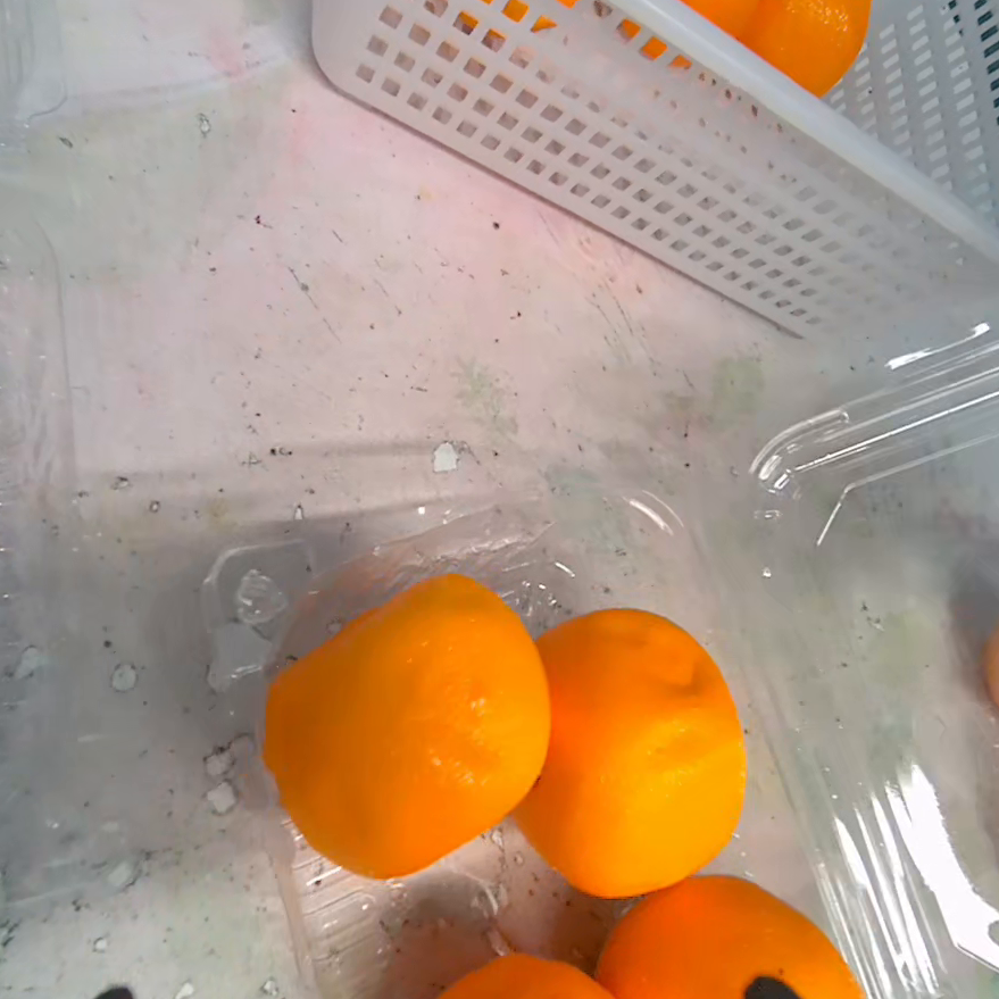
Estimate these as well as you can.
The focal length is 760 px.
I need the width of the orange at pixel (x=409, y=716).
7.0 cm
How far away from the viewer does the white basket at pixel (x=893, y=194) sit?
28.5 cm
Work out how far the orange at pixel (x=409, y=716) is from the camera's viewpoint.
17.2 cm
